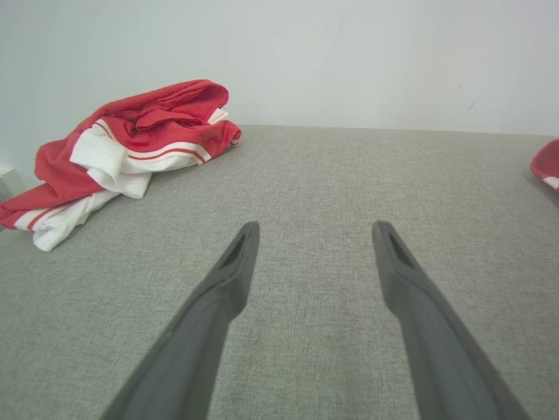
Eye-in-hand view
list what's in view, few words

red and white cloth, grey surface, gripper fingers, pale wall

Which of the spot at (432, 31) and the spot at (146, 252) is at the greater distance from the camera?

The spot at (432, 31).

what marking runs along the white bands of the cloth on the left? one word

stripes

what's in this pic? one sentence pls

A gripper's two grey fingers reach over a grey fabric-like surface with a crumpled red and white garment at the back left and a bit of similar cloth at the right edge.

